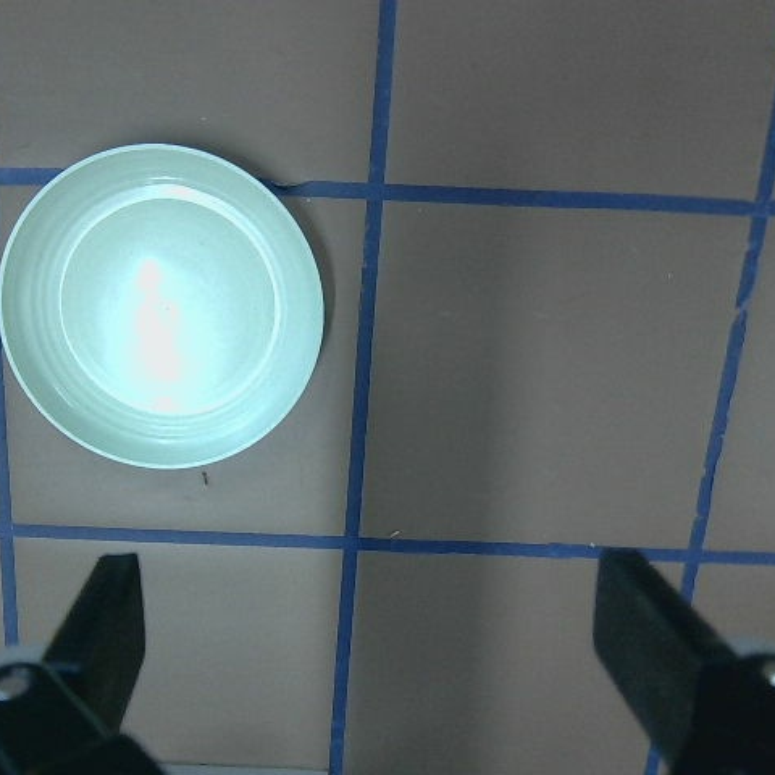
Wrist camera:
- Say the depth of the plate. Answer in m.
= 0.473
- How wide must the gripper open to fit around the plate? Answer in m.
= 0.195
